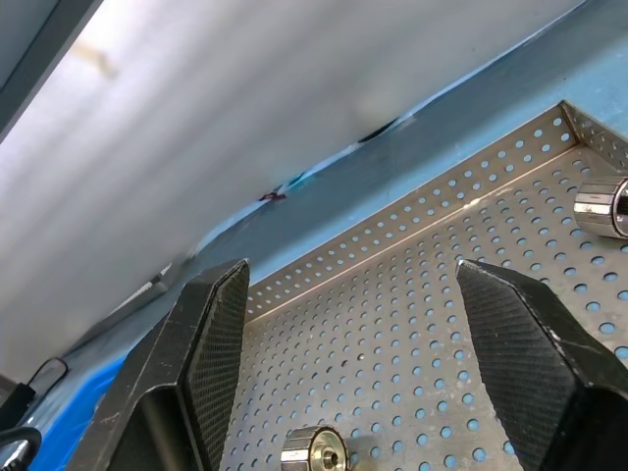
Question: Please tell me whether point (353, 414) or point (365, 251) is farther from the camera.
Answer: point (365, 251)

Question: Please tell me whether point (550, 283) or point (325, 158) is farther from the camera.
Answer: point (325, 158)

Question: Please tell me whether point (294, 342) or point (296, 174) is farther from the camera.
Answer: point (296, 174)

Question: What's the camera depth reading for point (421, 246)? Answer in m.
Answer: 0.345 m

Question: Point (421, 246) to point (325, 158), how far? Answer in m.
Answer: 0.436 m

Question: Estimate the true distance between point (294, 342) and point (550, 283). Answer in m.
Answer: 0.220 m

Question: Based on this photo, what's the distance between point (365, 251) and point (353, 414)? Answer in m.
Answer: 0.171 m

